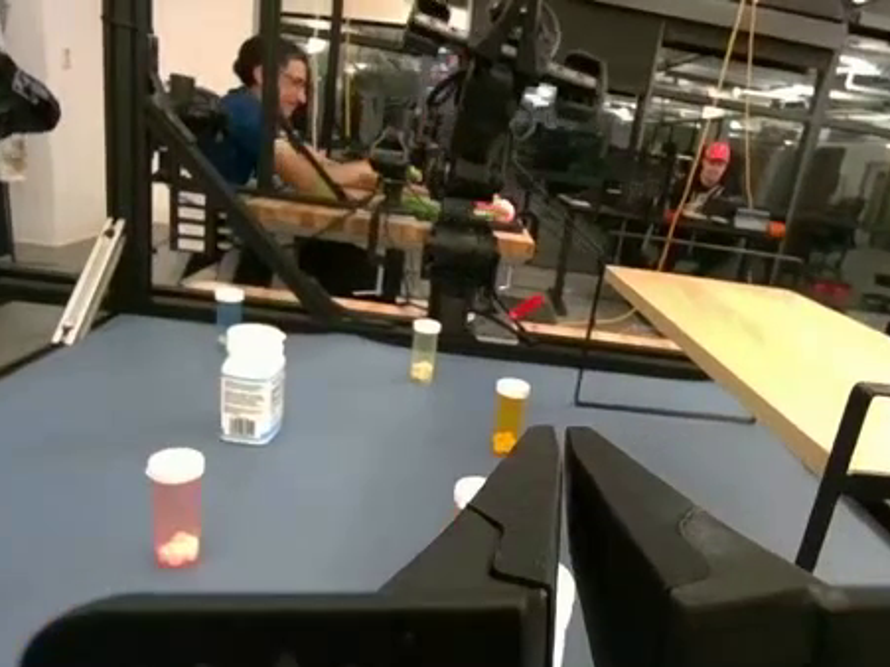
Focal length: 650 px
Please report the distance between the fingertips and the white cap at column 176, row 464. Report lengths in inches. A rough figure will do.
12 in from the fingertips.
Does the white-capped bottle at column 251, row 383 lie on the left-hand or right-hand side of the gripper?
I'd say left.
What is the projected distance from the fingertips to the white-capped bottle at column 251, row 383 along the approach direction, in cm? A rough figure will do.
Something like 34 cm.
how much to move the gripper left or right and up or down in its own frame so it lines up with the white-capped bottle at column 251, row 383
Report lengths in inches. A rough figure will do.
Go 8 in to the left and 5 in down.
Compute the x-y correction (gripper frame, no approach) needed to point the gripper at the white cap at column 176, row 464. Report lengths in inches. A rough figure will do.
The in-plane displacement from the gripper axis to the white cap at column 176, row 464 amounts to 7 in to the left and 5 in down.
